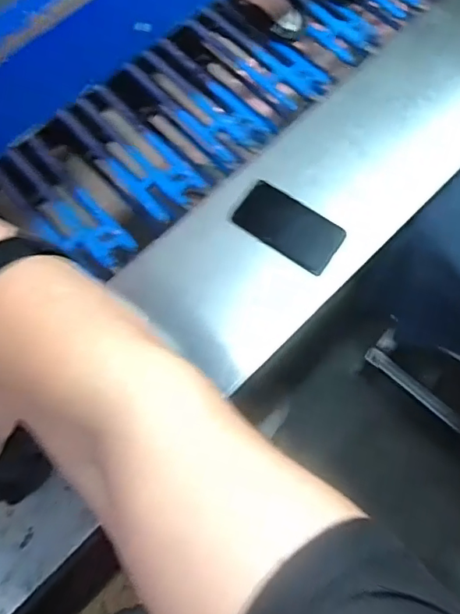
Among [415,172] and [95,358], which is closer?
[95,358]

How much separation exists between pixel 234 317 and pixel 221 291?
1.68 inches

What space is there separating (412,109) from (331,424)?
0.802m

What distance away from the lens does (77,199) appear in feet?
2.948

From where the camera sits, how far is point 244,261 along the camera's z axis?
757mm

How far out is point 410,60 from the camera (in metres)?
0.780

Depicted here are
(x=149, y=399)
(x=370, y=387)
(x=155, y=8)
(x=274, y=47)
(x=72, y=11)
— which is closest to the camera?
(x=149, y=399)

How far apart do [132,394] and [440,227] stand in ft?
1.876

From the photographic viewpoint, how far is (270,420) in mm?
1236

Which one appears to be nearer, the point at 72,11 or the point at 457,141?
the point at 72,11

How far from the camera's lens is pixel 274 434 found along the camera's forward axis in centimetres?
123.6

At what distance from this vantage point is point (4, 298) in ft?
0.871

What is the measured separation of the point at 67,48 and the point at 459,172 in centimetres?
55.6

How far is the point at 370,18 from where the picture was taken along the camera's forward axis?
82.2cm

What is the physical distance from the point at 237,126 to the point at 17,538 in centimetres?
62.1

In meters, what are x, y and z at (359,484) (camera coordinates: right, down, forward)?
(0.321, 0.412, 1.277)

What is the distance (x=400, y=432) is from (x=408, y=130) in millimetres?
783

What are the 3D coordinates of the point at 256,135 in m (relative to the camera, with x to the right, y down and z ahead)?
(0.047, -0.279, 0.799)

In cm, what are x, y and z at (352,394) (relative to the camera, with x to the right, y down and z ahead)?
(30.9, 20.6, 128.0)

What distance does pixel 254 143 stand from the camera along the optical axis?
0.807 metres

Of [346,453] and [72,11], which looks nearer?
[72,11]

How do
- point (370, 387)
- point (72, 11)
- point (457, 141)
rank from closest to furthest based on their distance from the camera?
point (72, 11)
point (457, 141)
point (370, 387)

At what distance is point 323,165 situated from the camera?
734 millimetres
